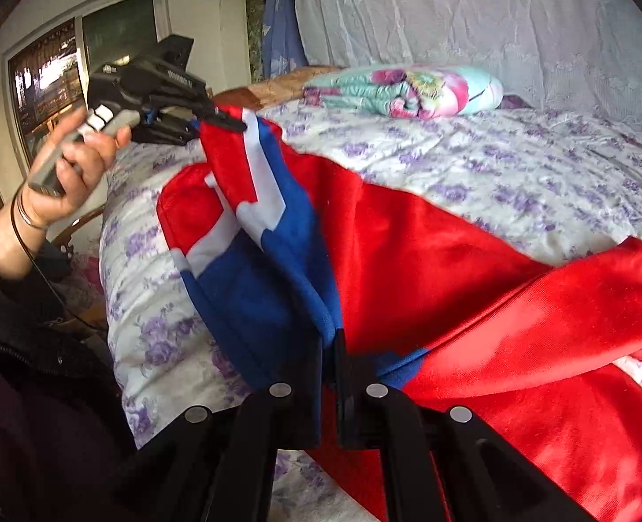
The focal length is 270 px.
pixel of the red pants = (480, 286)
